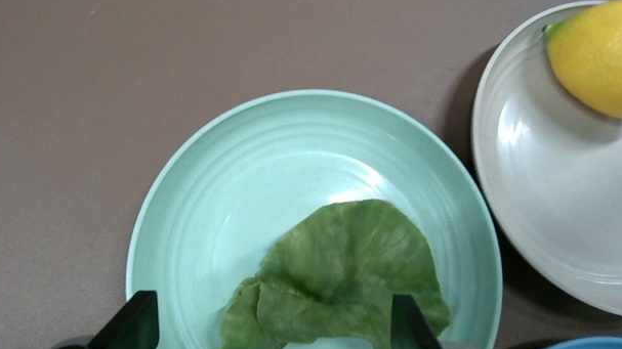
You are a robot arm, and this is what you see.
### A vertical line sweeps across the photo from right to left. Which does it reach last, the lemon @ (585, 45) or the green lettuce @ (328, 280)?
The green lettuce

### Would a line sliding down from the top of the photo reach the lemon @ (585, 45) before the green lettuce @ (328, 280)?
Yes

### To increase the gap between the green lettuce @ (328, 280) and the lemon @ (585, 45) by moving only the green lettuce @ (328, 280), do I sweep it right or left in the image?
Left

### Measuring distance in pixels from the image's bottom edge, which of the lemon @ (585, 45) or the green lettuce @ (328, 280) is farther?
The lemon

